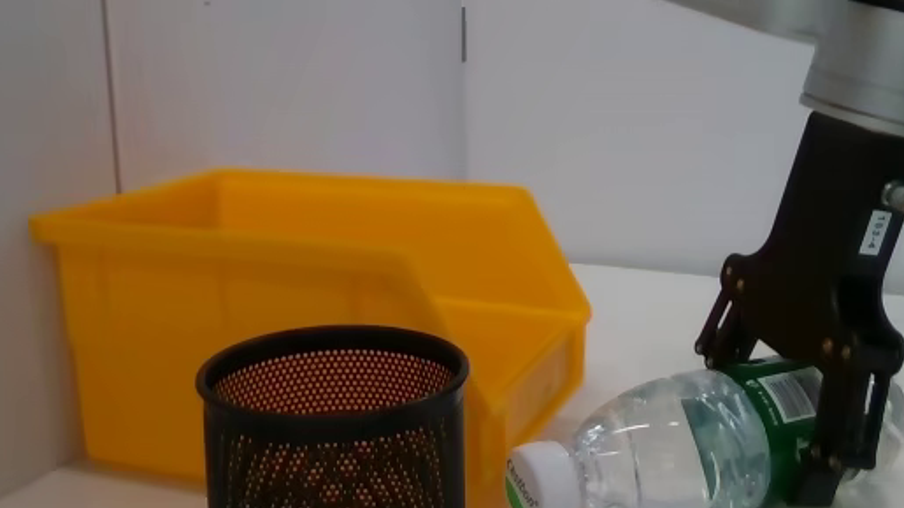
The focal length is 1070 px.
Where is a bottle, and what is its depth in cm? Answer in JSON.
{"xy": [697, 445], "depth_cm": 41.4}
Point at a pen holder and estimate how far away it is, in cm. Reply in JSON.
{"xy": [334, 450], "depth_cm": 29.3}
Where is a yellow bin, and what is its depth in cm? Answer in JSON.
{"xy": [183, 269], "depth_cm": 44.6}
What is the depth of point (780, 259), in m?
0.430
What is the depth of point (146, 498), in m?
0.470
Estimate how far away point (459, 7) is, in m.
0.854
